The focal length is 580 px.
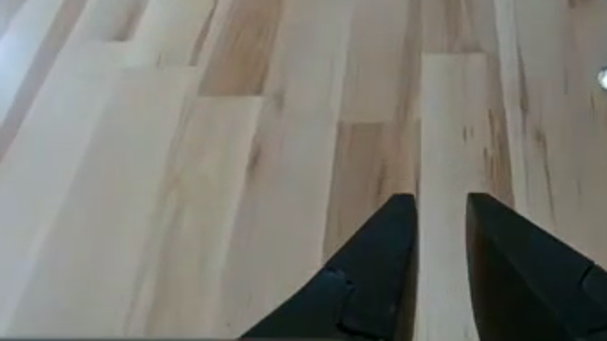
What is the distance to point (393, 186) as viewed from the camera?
0.28m

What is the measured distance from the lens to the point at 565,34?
311mm

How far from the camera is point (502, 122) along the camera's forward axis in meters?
0.29

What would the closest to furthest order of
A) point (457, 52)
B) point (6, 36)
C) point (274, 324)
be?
point (274, 324), point (457, 52), point (6, 36)

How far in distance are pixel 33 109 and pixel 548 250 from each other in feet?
1.09

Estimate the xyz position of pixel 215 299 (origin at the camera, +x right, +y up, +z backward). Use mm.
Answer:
(-37, -55, -265)

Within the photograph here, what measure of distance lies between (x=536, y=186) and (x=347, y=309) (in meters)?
0.23

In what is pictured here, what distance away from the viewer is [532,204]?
0.850 ft

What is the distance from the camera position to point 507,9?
1.081 ft

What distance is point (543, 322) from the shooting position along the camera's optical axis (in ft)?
0.21

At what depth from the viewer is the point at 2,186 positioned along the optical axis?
1.060 ft

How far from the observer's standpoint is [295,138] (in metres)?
0.31

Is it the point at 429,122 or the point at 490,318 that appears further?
the point at 429,122

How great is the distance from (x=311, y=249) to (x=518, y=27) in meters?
0.18

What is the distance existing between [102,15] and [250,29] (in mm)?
102

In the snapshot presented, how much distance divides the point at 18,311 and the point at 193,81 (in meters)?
0.14

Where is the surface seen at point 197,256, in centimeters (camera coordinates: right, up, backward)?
(-4.7, -3.9, -27.9)

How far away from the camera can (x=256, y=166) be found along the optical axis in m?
0.30

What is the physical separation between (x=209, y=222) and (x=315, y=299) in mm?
225

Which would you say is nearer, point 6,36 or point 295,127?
point 295,127

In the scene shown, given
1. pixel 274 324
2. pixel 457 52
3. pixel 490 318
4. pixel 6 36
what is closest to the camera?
pixel 274 324

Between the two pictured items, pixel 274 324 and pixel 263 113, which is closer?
pixel 274 324

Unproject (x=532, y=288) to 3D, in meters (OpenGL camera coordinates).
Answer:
(0.028, -0.014, -0.068)
